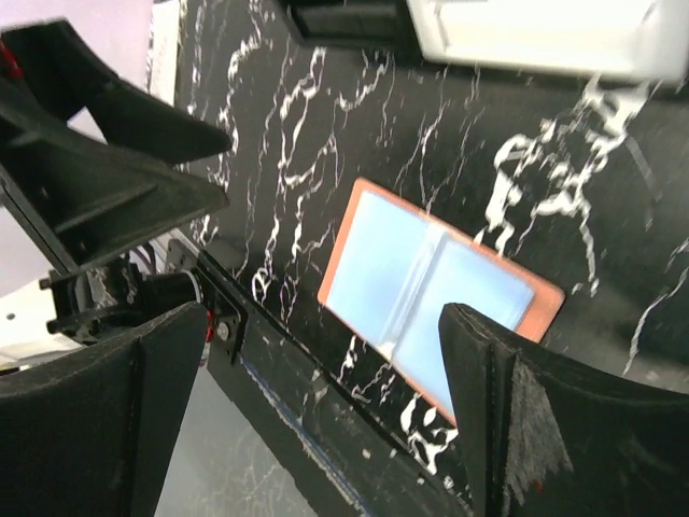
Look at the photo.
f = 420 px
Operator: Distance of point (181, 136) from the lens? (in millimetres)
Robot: 286 millimetres
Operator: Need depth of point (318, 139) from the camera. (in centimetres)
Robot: 34.2 centimetres
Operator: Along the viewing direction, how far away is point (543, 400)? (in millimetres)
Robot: 73 millimetres
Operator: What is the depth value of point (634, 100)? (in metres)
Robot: 0.187 metres
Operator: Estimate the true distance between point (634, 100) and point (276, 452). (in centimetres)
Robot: 39.5 centimetres
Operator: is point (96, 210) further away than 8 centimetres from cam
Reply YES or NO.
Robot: YES
